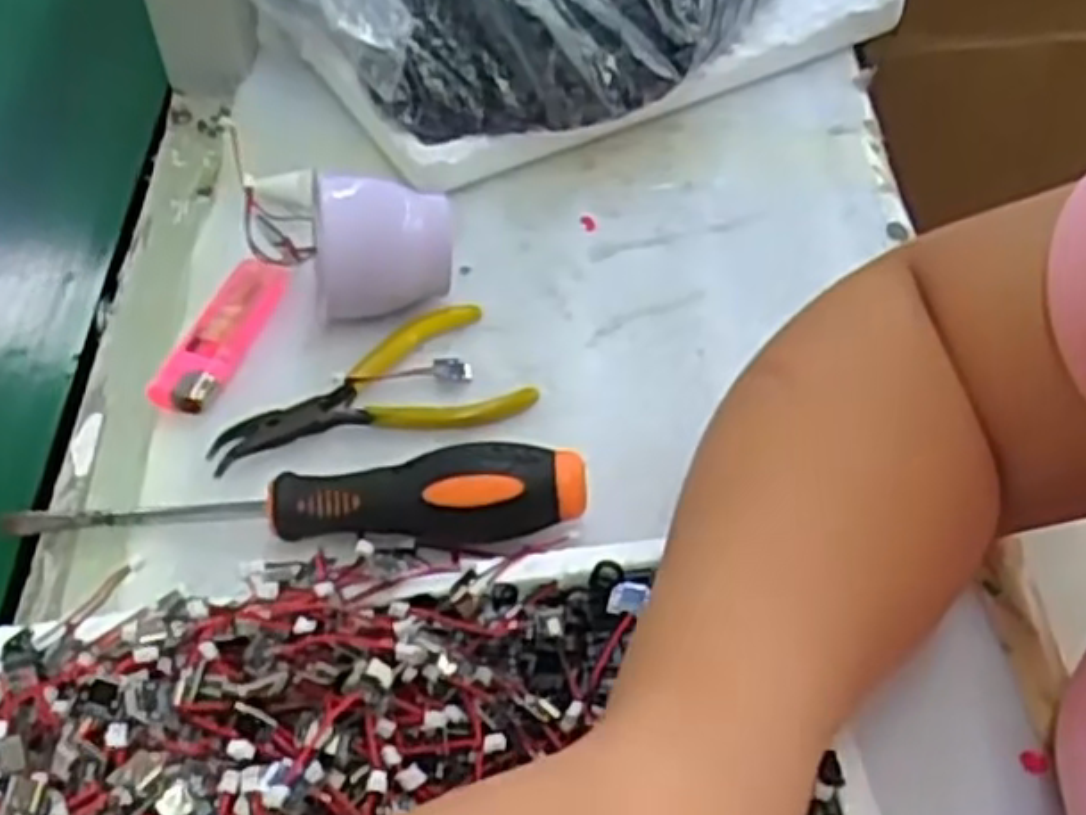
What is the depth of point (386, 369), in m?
0.423
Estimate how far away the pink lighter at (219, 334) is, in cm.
44.2
